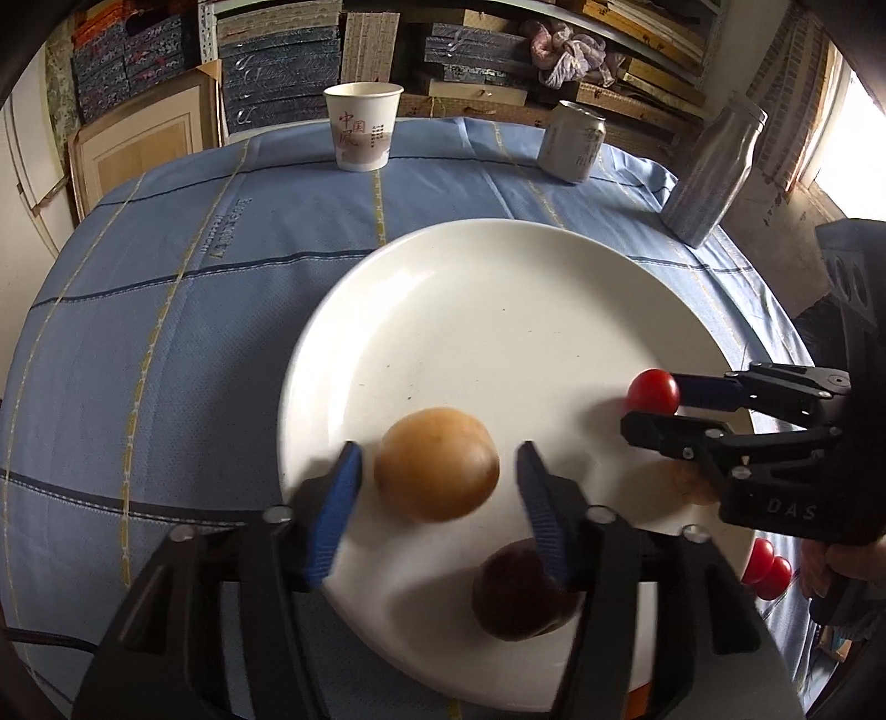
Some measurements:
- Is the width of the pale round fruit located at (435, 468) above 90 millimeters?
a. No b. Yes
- a
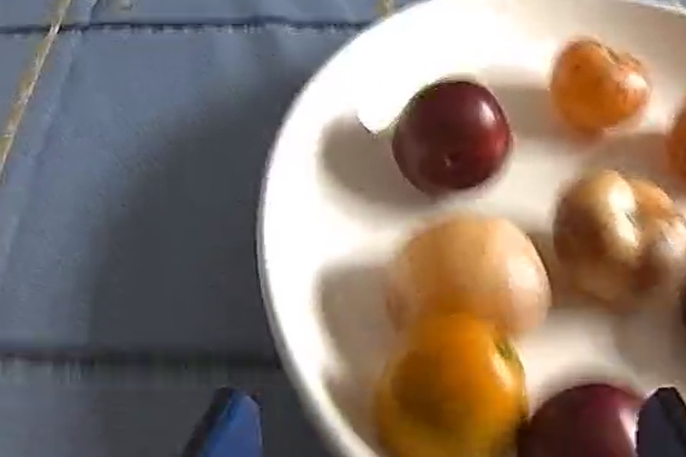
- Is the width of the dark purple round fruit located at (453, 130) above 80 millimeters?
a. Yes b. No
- b
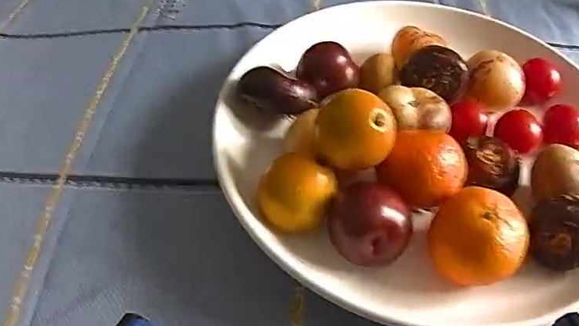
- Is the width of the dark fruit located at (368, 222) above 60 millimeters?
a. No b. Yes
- a
